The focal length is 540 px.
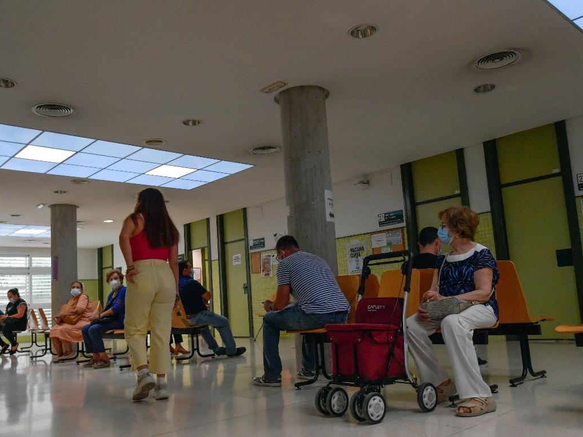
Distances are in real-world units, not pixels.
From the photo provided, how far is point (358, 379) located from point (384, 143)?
5.95 m

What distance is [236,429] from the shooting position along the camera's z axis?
10.2 feet

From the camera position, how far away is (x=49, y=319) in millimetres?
19844

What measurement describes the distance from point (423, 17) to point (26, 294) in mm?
18449

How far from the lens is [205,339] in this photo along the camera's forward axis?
7835mm

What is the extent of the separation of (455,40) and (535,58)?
1135mm

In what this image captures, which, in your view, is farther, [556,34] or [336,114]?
[336,114]

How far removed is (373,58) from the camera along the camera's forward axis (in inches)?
218

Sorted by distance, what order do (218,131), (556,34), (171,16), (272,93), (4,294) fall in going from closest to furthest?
(171,16) → (556,34) → (272,93) → (218,131) → (4,294)

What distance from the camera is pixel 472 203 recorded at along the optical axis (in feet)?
29.9

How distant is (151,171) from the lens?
9.77 metres

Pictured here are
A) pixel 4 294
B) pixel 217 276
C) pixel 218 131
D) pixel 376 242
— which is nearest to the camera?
pixel 218 131

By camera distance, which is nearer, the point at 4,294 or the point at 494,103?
the point at 494,103

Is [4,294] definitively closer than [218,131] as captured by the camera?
No

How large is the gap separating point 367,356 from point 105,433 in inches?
63.8

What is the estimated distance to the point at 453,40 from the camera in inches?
208

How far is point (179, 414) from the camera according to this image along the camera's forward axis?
3604 mm

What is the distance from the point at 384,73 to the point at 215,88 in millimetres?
1886

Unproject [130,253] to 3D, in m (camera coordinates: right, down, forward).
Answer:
(-1.24, 0.27, 4.11)

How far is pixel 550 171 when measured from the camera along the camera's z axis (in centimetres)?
820

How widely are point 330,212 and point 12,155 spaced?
538cm

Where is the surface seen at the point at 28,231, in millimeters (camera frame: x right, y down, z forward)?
(-7807, 395, 15702)

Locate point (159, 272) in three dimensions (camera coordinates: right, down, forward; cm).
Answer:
(-104, 42, 421)
